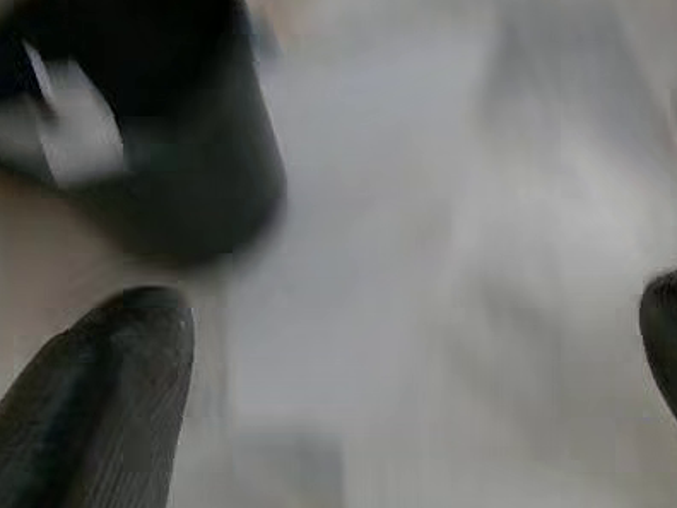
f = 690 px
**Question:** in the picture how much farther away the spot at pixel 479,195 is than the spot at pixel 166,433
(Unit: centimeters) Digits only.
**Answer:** 74.0

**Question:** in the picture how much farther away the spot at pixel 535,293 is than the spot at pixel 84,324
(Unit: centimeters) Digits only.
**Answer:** 69.2

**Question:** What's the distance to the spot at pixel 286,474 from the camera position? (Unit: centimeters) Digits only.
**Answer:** 72.8

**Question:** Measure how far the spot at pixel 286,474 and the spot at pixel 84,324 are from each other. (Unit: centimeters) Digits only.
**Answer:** 68.8

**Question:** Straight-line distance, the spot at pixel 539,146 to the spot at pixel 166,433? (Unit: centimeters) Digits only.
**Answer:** 81.2

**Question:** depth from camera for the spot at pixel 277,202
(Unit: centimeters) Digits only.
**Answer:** 82.1

